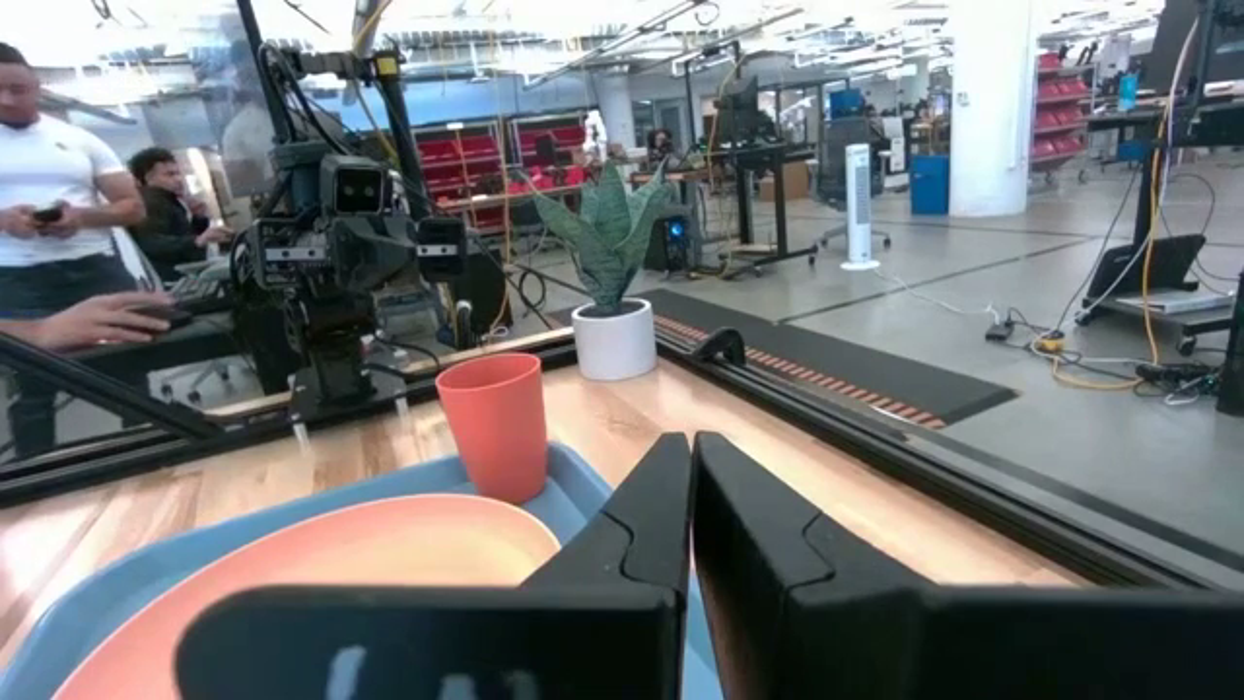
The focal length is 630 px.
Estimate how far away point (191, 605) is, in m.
0.376
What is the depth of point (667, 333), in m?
0.793
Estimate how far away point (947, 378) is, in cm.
276.0
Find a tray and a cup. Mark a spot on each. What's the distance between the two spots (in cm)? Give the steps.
Tray: pixel (113, 594), depth ≈ 43.1 cm
Cup: pixel (498, 446), depth ≈ 46.8 cm
Gap in the image plane ≈ 27.6 cm
Depth gap = 46.8 - 43.1 = 3.7 cm
Distance = sqrt(gap in the image plane^2 + depth gap^2) = sqrt(27.6^2 + 3.7^2) = 27.8 cm
